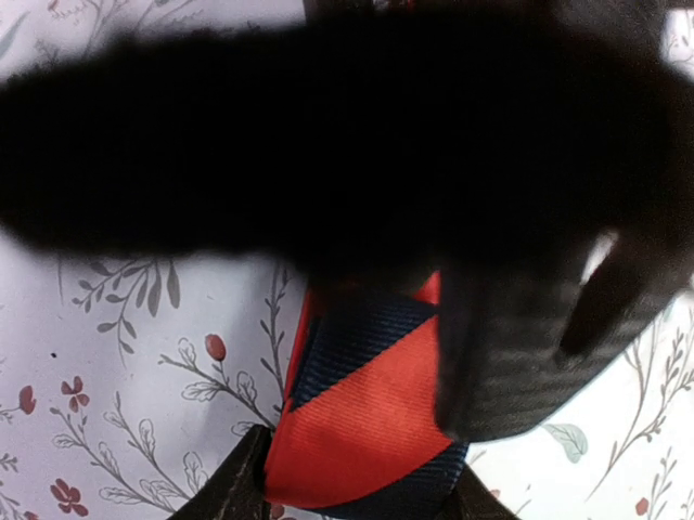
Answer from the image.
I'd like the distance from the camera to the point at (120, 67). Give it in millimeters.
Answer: About 106 millimeters from the camera.
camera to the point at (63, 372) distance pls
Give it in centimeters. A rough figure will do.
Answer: 9 centimeters, roughly.
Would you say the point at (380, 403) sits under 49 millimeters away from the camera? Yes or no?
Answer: no
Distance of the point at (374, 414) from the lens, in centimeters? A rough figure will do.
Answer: I'd estimate 6 centimeters.
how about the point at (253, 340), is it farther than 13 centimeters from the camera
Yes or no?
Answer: no
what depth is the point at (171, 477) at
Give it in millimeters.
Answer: Around 92 millimeters.
